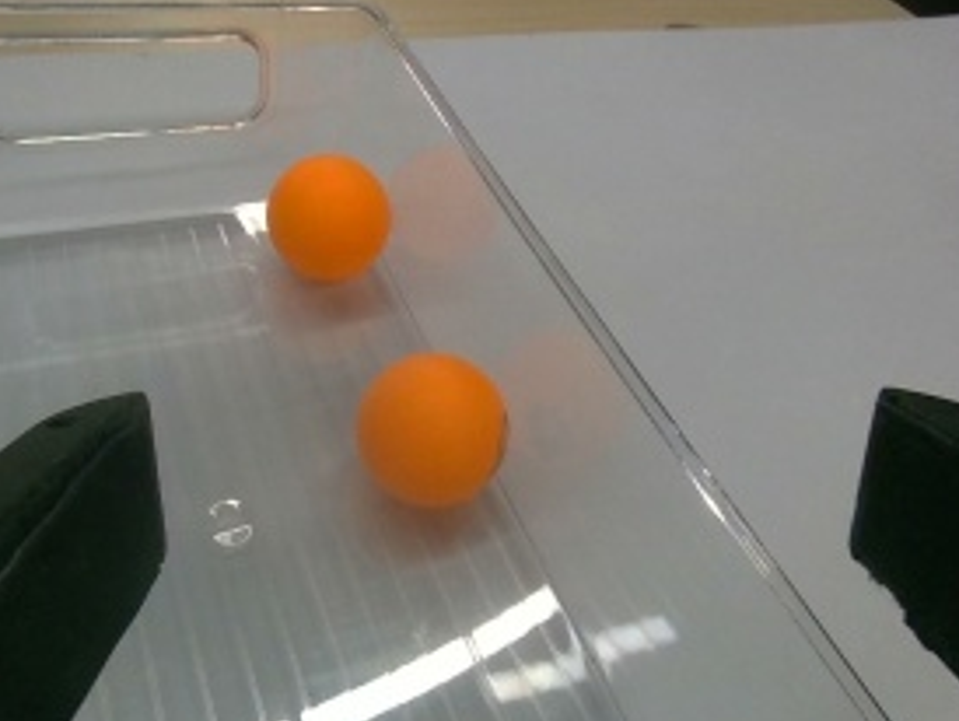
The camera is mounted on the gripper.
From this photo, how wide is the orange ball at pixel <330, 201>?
The orange ball at pixel <330, 201>: about 3.7 centimetres.
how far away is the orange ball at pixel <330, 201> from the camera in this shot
I'd estimate 23.1 centimetres.
